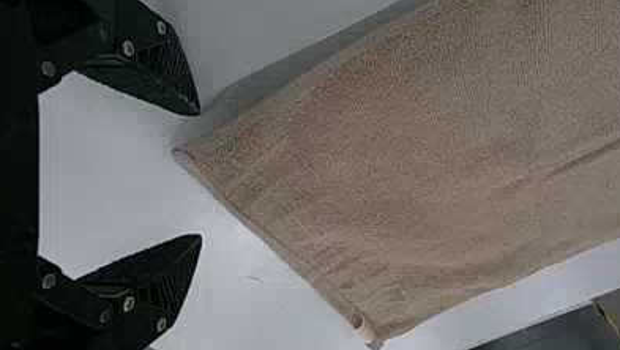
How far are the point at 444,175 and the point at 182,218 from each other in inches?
7.60

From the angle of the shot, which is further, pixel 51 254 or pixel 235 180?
pixel 51 254

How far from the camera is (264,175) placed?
0.744 ft

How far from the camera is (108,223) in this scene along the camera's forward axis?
0.791 ft

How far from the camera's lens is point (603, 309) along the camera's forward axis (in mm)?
2200

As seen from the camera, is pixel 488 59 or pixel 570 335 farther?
pixel 570 335

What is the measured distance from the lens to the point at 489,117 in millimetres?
227

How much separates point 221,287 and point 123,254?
0.084 meters

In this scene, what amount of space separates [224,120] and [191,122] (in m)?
0.019

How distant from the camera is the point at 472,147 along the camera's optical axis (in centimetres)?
24.0

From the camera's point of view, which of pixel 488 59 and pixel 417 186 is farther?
pixel 417 186

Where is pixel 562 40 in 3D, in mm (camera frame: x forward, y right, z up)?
(200, 155, 83)

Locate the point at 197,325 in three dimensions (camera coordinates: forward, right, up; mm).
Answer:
(333, -107, -145)

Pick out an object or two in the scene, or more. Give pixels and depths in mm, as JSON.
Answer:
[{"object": "towel", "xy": [428, 175], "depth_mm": 249}, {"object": "small tag", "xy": [363, 330], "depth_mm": 348}]

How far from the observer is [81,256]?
25.6cm

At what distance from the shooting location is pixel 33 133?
0.374 feet

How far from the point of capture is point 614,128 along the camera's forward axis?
24.9cm

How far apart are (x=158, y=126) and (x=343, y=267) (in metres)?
0.187
